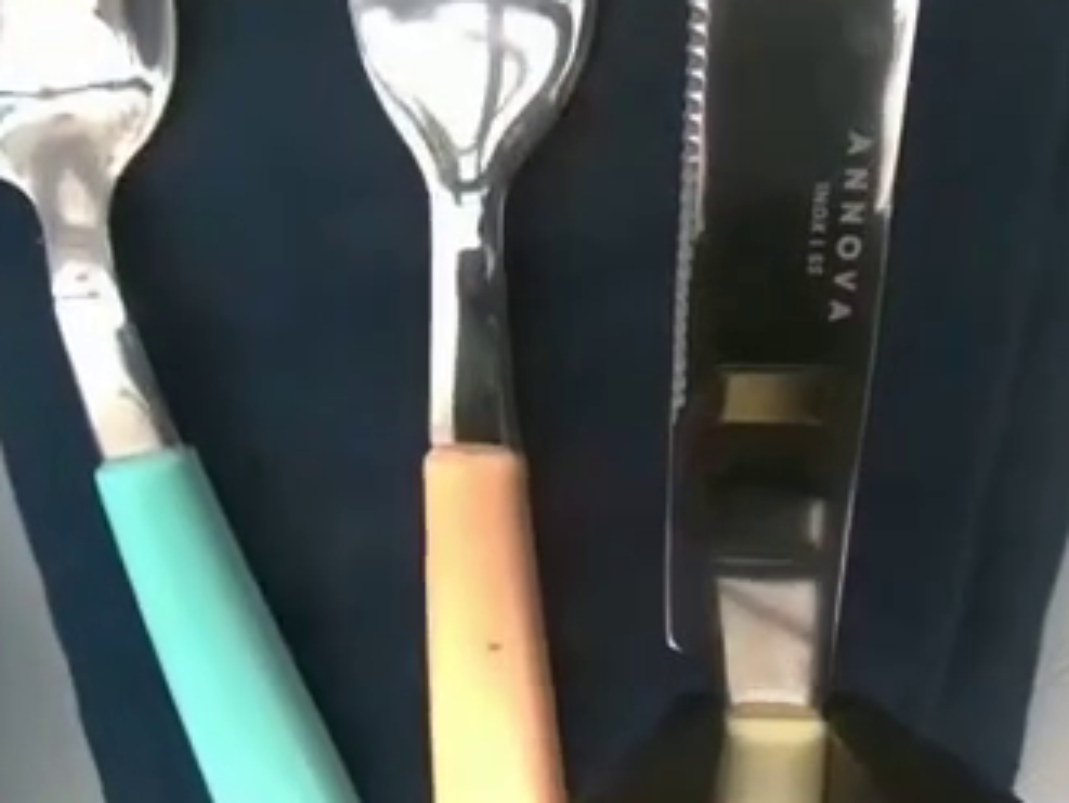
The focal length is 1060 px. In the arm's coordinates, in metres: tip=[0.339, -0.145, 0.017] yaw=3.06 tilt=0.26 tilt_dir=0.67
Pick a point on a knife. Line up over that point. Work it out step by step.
Knife: pixel (784, 60)
Where the gripper would land: (766, 732)
Offset right in the image ~ -0.003 m
Offset up in the image ~ 0.062 m
Image right, in the arm's axes = (cos(yaw), sin(yaw)) = (cos(3.06), sin(3.06)) = (-0.997, 0.082)
Image up, in the arm's axes = (-sin(yaw), cos(yaw)) = (-0.082, -0.997)
Move = offset right * image right + offset up * image up = -0.003 * (-0.997, 0.082) + 0.062 * (-0.082, -0.997) = (-0.002, -0.062) m
Goal = tip + move = (0.339, -0.145) + (-0.002, -0.062) = (0.337, -0.207) m
Distance to move = sqrt((-0.002)**2 + (-0.062)**2) = 0.062 m
Lined up before the move (within 0.02 m)? 0.062 >= 0.02, so no
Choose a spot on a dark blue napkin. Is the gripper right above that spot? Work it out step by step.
Dark blue napkin: pixel (274, 212)
Where the gripper would land: (766, 732)
Offset right in the image ~ -0.052 m
Offset up in the image ~ 0.047 m
Image right, in the arm's axes = (cos(yaw), sin(yaw)) = (cos(3.06), sin(3.06)) = (-0.997, 0.082)
Image up, in the arm's axes = (-sin(yaw), cos(yaw)) = (-0.082, -0.997)
Move = offset right * image right + offset up * image up = -0.052 * (-0.997, 0.082) + 0.047 * (-0.082, -0.997) = (0.048, -0.051) m
Goal = tip + move = (0.339, -0.145) + (0.048, -0.051) = (0.387, -0.196) m
Distance to move = sqrt(0.048**2 + (-0.051)**2) = 0.070 m
Lined up (within 0.02 m)? 0.070 >= 0.02, so no
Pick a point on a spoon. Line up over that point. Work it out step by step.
Spoon: pixel (4, 50)
Where the gripper would land: (766, 732)
Offset right in the image ~ -0.071 m
Offset up in the image ~ 0.062 m
Image right, in the arm's axes = (cos(yaw), sin(yaw)) = (cos(3.06), sin(3.06)) = (-0.997, 0.082)
Image up, in the arm's axes = (-sin(yaw), cos(yaw)) = (-0.082, -0.997)
Move = offset right * image right + offset up * image up = -0.071 * (-0.997, 0.082) + 0.062 * (-0.082, -0.997) = (0.066, -0.068) m
Goal = tip + move = (0.339, -0.145) + (0.066, -0.068) = (0.405, -0.213) m
Distance to move = sqrt(0.066**2 + (-0.068)**2) = 0.095 m
Lined up before the move (within 0.02 m)? 0.095 >= 0.02, so no
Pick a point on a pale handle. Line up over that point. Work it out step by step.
Pale handle: pixel (498, 781)
Where the gripper would land: (766, 732)
Offset right in the image ~ -0.027 m
Offset up in the image ~ -0.007 m
Image right, in the arm's axes = (cos(yaw), sin(yaw)) = (cos(3.06), sin(3.06)) = (-0.997, 0.082)
Image up, in the arm's axes = (-sin(yaw), cos(yaw)) = (-0.082, -0.997)
Move = offset right * image right + offset up * image up = -0.027 * (-0.997, 0.082) + (-0.007) * (-0.082, -0.997) = (0.027, 0.005) m
Goal = tip + move = (0.339, -0.145) + (0.027, 0.005) = (0.366, -0.140) m
Distance to move = sqrt(0.027**2 + 0.005**2) = 0.027 m
Lined up before the move (within 0.02 m)? 0.027 >= 0.02, so no
